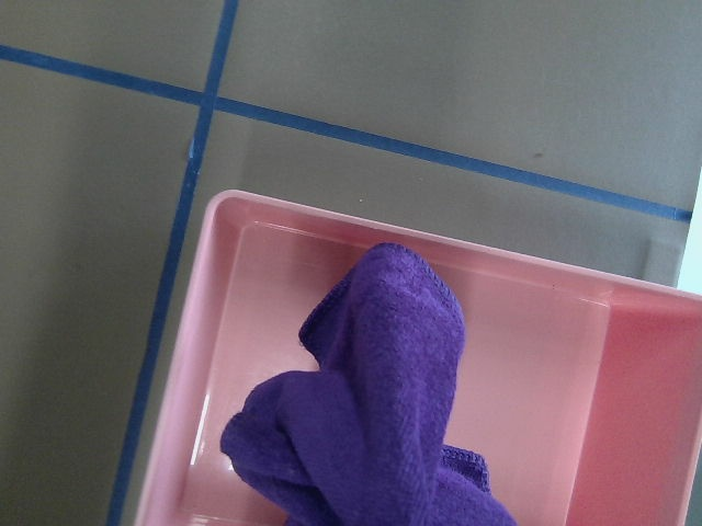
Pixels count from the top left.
The distance between the lens and the surface at [281, 127] is 38.5 cm.
The distance between the lens and the surface at [633, 493] is 37.1 cm.
The distance between the lens and the surface at [304, 160] is 38.7 cm.
The distance between the lens and the surface at [132, 220] is 37.3 cm.
The distance between the lens and the surface at [213, 190] is 37.9 cm.
The distance between the lens and the surface at [598, 103] is 41.8 cm.
The 3D distance between the surface at [281, 127] and the surface at [665, 510] comes to 38.7 cm.
